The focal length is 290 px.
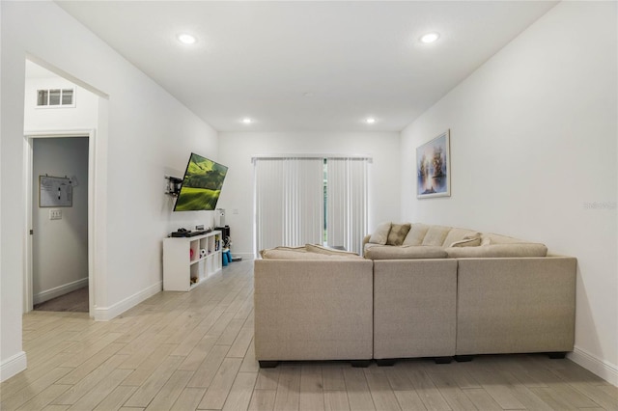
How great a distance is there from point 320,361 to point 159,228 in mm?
2896

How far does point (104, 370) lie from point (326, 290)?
1646 mm

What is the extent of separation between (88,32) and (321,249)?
2907mm

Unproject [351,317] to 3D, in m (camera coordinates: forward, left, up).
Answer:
(2.06, -0.30, -0.80)

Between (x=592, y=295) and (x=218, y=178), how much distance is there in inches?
186

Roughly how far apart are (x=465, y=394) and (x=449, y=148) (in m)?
3.12

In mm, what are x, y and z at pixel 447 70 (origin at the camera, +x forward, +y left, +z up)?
(3414, -1628, 1583)

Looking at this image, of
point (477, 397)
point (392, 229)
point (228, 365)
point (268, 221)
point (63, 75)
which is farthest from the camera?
point (268, 221)

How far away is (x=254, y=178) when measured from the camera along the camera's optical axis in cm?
627

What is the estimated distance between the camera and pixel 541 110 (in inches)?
96.4

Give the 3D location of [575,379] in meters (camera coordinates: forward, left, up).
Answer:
(1.93, -1.77, -1.16)

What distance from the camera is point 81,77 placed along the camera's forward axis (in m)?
2.63

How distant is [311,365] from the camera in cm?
213

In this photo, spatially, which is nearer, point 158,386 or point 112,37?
point 158,386

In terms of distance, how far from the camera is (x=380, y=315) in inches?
81.4

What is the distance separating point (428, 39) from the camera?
2750 mm

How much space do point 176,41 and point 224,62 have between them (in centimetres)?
53

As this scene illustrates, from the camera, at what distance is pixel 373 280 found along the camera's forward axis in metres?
2.07

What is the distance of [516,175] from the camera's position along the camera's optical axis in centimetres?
274

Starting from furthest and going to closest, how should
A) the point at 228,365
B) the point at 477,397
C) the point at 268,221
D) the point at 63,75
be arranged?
the point at 268,221, the point at 63,75, the point at 228,365, the point at 477,397

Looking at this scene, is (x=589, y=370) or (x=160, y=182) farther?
(x=160, y=182)

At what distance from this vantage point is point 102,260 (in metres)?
2.93

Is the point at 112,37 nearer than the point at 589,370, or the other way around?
the point at 589,370
